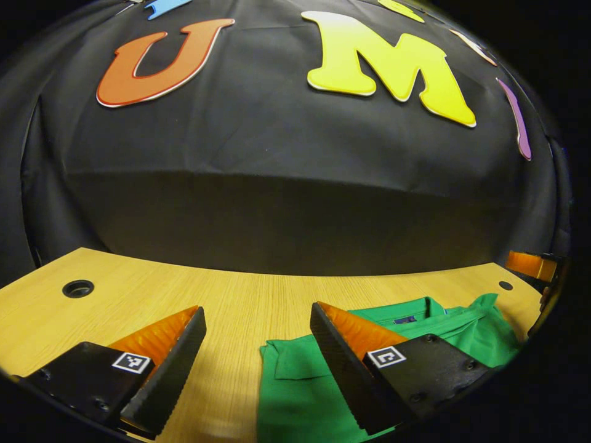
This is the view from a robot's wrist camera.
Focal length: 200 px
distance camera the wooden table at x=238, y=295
25.3 centimetres
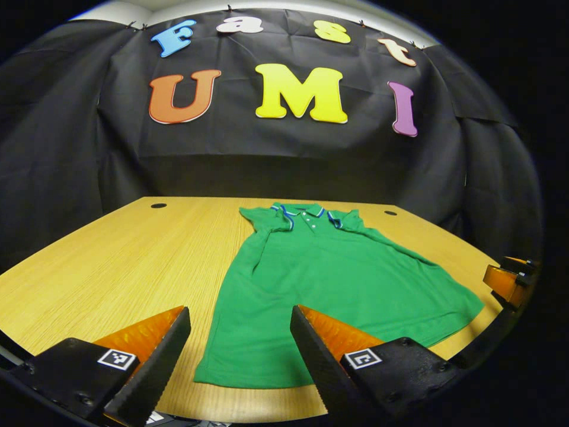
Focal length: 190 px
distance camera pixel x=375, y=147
67.9 centimetres
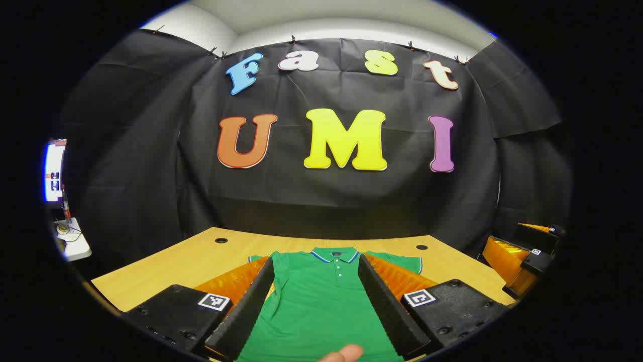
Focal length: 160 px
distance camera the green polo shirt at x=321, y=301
25.8 centimetres
